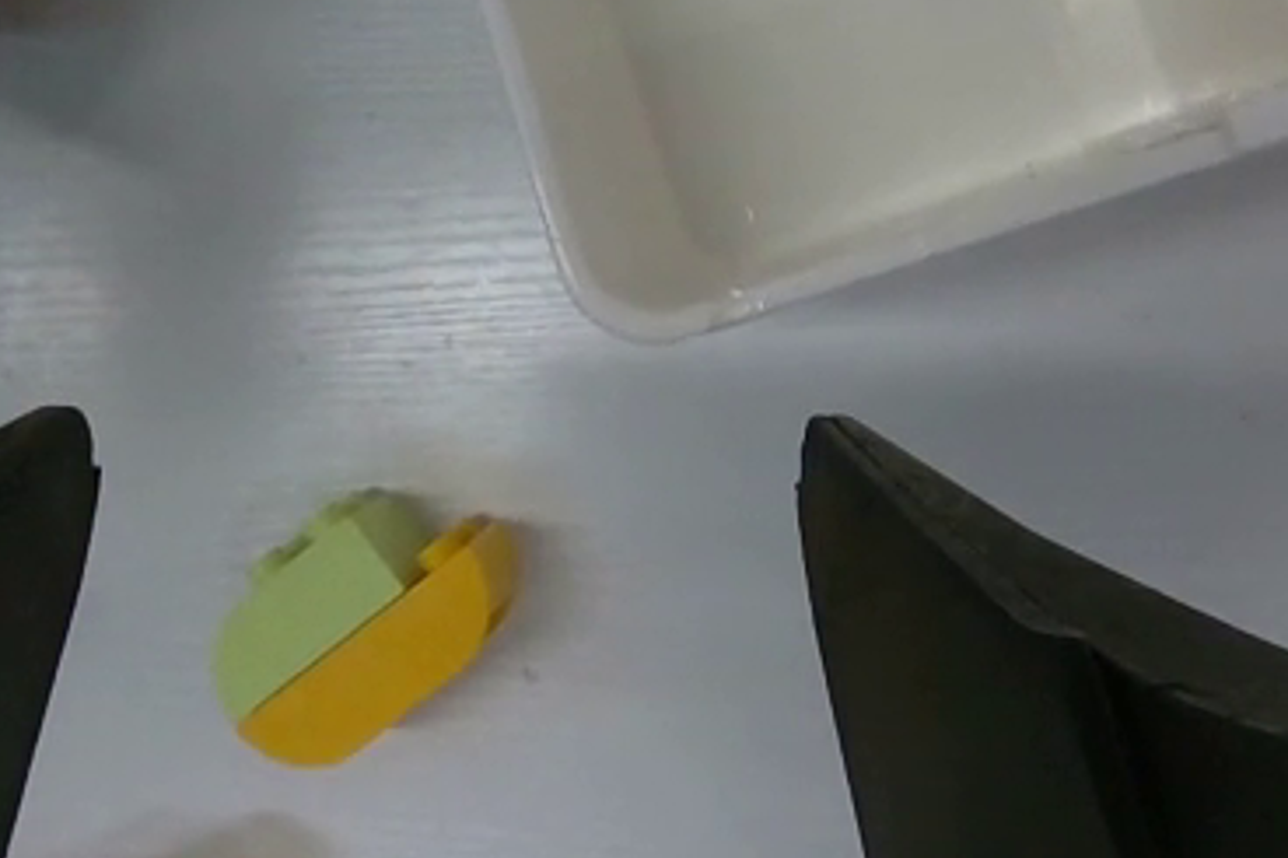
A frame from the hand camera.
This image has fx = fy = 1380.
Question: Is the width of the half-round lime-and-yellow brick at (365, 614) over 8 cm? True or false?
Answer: False

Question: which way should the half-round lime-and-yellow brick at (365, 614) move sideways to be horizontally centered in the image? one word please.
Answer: right

